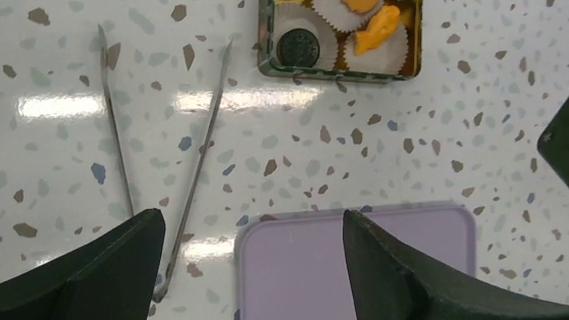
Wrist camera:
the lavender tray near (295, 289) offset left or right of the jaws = 33 mm to the right
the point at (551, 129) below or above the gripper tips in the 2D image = above
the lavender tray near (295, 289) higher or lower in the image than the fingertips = lower
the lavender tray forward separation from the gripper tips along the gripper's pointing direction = 100 mm
